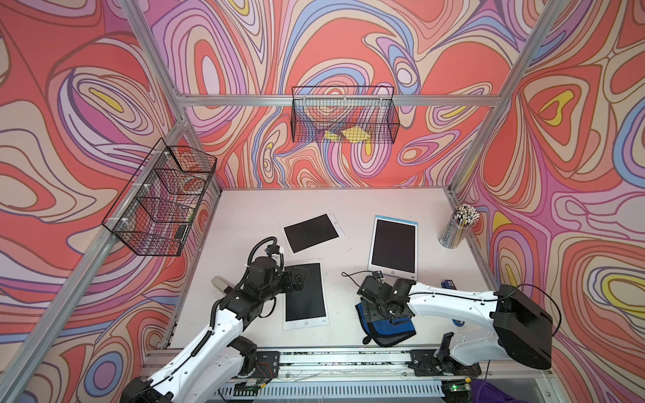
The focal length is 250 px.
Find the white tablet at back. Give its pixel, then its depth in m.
(315, 231), 1.073 m
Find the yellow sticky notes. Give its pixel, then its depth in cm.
(354, 134), 93.0 cm
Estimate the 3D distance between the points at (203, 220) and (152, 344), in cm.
52.2
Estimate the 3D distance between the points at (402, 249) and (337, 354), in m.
0.466
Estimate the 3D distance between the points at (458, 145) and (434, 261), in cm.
52.7
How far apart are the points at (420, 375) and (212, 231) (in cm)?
95.0
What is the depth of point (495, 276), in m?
0.981
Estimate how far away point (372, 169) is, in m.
1.193
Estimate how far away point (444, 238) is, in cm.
100.2
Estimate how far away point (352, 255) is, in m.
1.001
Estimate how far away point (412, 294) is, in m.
0.568
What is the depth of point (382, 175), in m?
1.214
